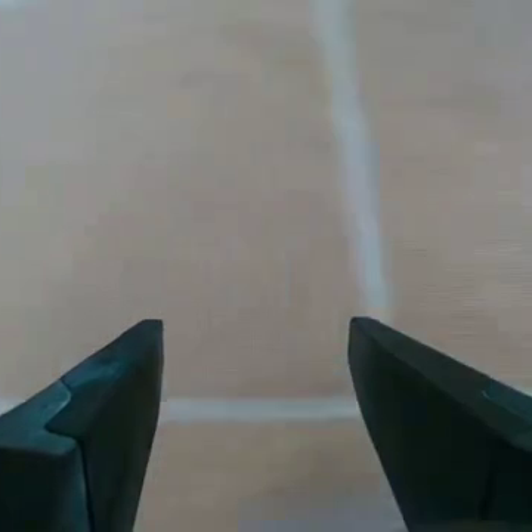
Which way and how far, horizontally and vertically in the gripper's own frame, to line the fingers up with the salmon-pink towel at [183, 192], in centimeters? left 2.2 centimeters / up 2.2 centimeters
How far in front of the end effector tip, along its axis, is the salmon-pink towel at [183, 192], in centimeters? ~6.7 centimeters
